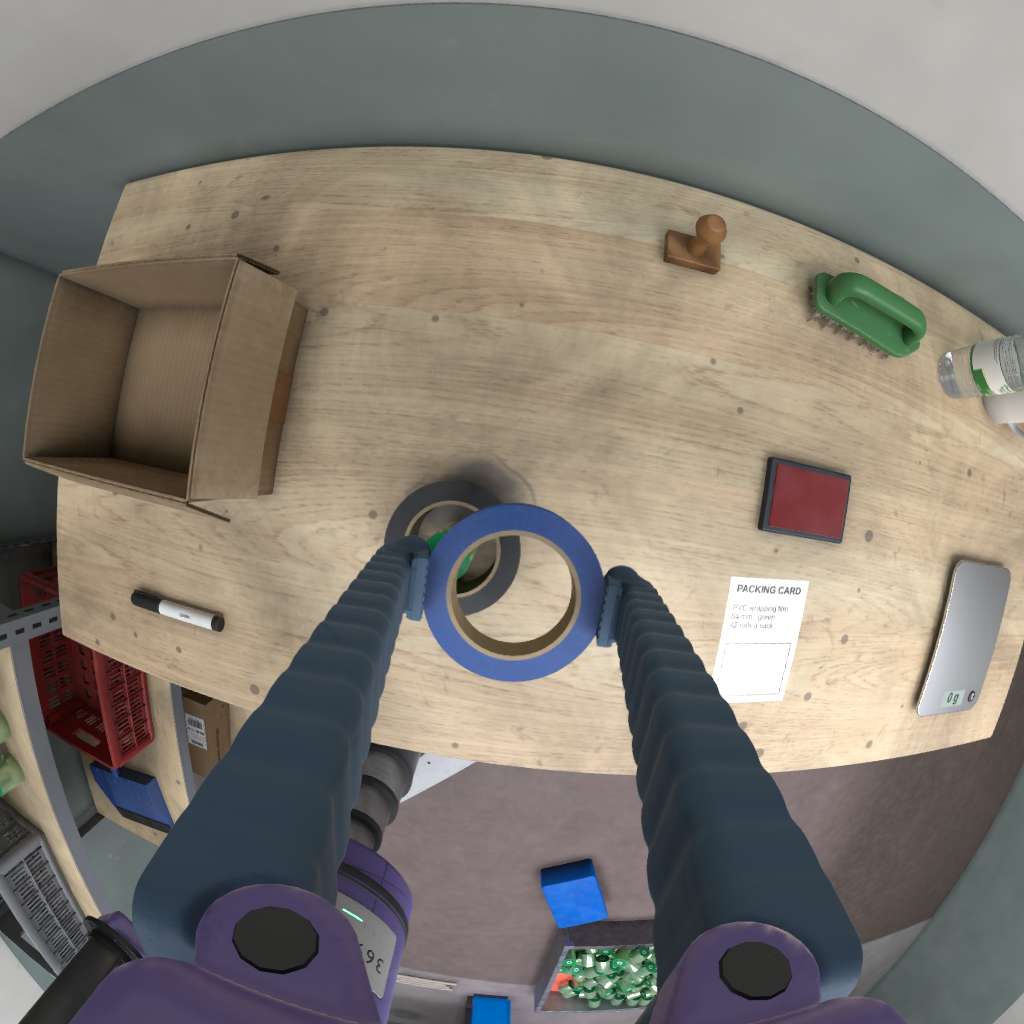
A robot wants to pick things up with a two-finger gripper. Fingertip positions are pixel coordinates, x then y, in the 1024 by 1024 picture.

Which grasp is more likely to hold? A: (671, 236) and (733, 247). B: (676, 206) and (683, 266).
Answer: A

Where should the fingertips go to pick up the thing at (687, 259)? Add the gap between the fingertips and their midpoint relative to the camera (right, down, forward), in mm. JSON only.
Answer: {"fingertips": [[684, 209], [726, 267]], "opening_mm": 70, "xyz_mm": [181, -257, 374]}

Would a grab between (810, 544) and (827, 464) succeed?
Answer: Yes

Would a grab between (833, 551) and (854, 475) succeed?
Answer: No

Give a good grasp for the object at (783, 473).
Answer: [[797, 544], [810, 458]]

